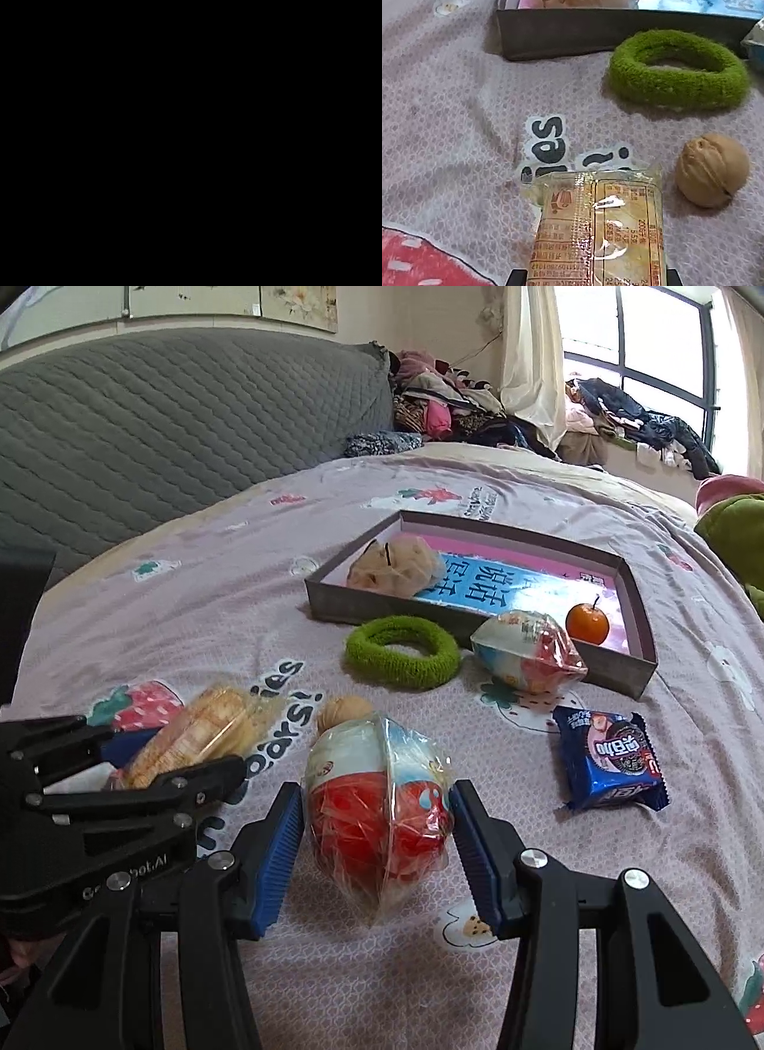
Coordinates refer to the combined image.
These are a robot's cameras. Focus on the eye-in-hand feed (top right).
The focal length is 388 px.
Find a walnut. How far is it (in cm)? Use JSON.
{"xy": [712, 169], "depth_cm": 15.2}
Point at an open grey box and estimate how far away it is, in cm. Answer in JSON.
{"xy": [572, 34], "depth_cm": 23.4}
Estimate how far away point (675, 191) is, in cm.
17.0
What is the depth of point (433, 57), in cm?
22.8
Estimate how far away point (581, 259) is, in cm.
10.3
